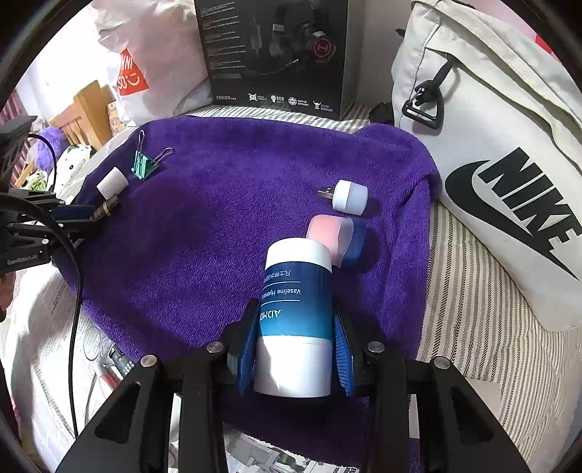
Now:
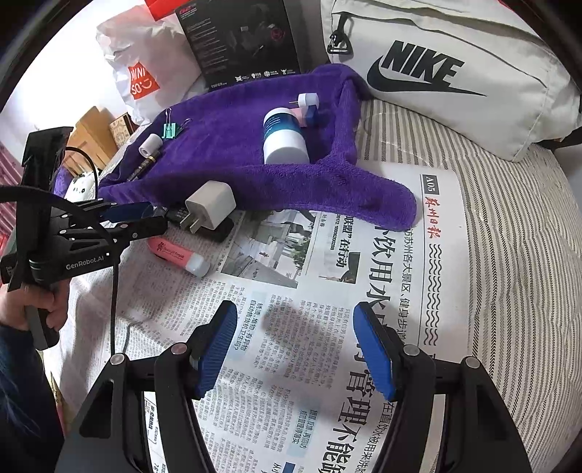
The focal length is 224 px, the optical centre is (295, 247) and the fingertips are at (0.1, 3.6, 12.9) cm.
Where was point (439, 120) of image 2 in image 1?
[513, 276]
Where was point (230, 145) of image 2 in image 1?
[209, 254]
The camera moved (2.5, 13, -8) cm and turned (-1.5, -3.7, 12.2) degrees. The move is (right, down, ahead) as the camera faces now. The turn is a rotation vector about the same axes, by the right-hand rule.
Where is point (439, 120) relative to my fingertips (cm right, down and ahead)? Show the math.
Same point in image 1: (513, 276)
Lens distortion: too large to triangulate
Depth by eye ≈ 19.4 cm
Right of the camera ≈ 17.0 cm
Down from the camera ≈ -15.1 cm
From the fingertips = (right, down, depth) - fingertips = (17.0, -15.1, 19.4) - (0.1, 3.6, 12.9) = (16.9, -18.7, 6.5) cm
Would the fingertips close on that exact spot? no
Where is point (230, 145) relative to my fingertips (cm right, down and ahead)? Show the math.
Same point in image 1: (209, 254)
Lens distortion: too large to triangulate
Depth by eye ≈ 23.4 cm
Right of the camera ≈ -7.6 cm
Down from the camera ≈ -11.9 cm
From the fingertips = (right, down, depth) - fingertips = (-7.6, -11.9, 23.4) - (0.1, 3.6, 12.9) = (-7.7, -15.5, 10.5) cm
Would the fingertips close on that exact spot? no
